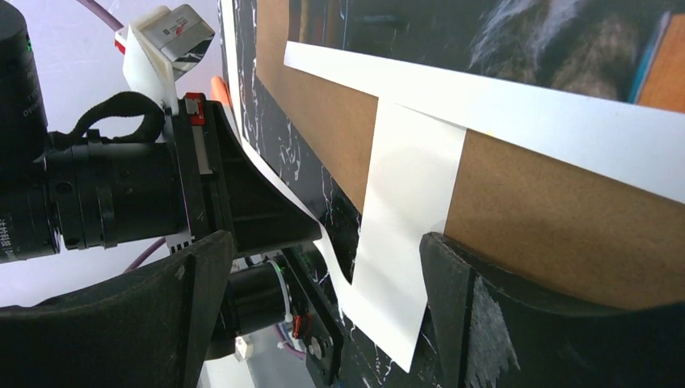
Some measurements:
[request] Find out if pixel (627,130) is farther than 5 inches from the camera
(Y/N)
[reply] N
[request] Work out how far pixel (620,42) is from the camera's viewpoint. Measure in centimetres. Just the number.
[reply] 8.1
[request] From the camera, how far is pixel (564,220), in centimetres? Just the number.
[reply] 10.0
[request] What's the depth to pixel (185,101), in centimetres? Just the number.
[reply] 19.5
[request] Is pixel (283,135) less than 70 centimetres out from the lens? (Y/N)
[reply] Y
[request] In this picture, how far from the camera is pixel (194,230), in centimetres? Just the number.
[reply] 18.3
